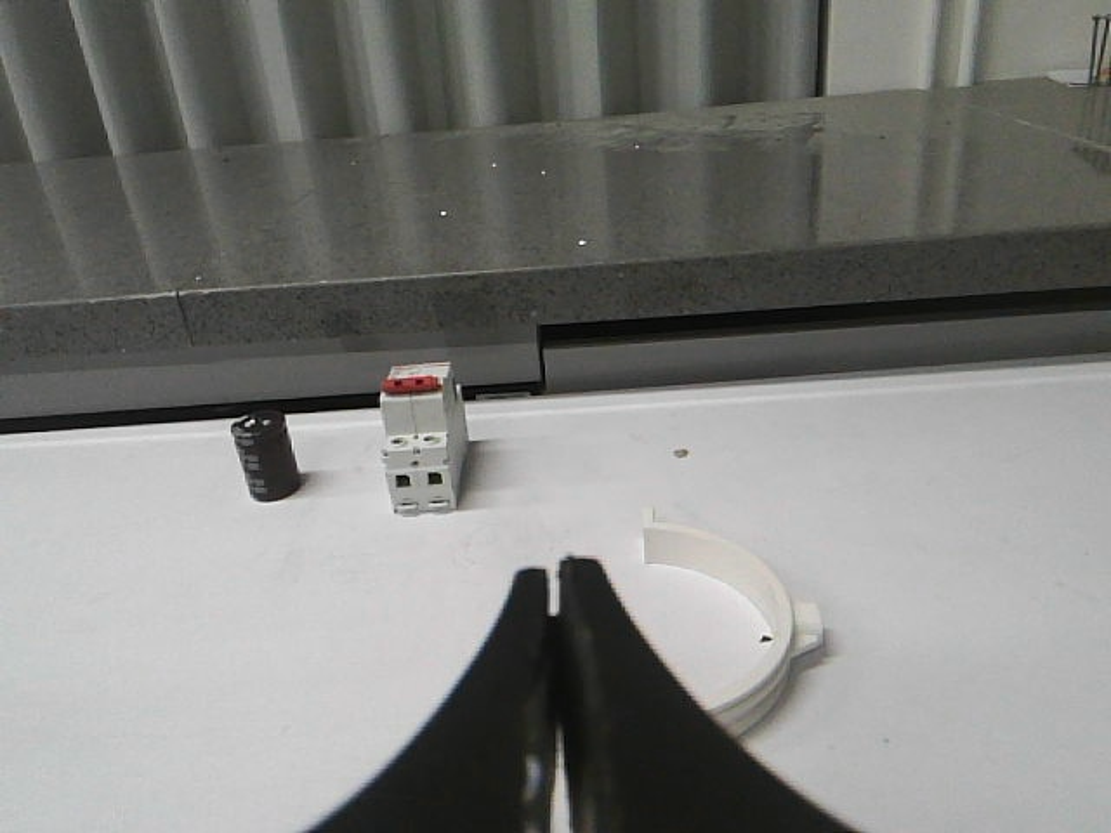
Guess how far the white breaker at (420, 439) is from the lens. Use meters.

0.464 m

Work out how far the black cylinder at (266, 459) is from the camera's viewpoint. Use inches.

19.4 in

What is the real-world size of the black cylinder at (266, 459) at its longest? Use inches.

2.1 in

